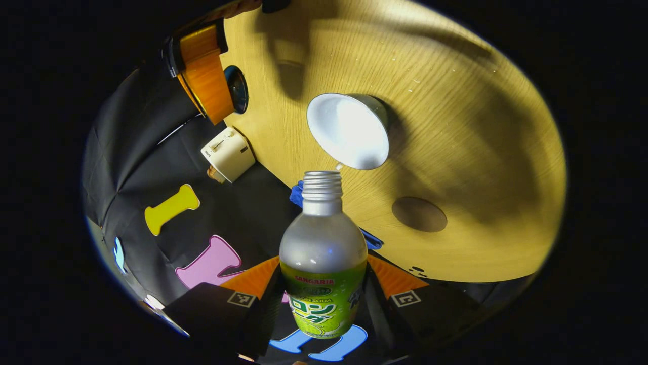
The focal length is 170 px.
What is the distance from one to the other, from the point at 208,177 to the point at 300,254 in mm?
695

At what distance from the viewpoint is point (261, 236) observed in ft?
1.814

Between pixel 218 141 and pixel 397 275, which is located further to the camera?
pixel 218 141

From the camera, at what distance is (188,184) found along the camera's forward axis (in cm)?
51.7

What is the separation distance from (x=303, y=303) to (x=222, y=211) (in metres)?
0.633

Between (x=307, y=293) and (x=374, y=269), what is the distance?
56mm

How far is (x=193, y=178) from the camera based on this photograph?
1.746 feet

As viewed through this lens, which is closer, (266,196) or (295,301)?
(295,301)

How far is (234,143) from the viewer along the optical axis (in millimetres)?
535

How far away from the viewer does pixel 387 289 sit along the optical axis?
3.01 inches

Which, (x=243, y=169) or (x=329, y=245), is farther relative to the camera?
(x=243, y=169)

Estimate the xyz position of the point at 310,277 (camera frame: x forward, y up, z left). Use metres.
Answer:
(0.087, -0.066, 0.009)

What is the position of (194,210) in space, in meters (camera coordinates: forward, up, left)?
(0.519, -0.125, 0.554)

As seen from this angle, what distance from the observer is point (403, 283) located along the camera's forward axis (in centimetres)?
8.0

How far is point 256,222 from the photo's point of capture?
583mm

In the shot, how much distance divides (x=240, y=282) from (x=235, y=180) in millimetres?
674

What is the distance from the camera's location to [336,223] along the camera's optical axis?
0.101 metres

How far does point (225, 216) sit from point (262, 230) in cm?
18.2

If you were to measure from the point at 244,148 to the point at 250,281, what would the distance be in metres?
0.597

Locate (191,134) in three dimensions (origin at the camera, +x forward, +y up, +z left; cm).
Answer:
(51.7, 26.2, 60.5)

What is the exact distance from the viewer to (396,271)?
99 mm
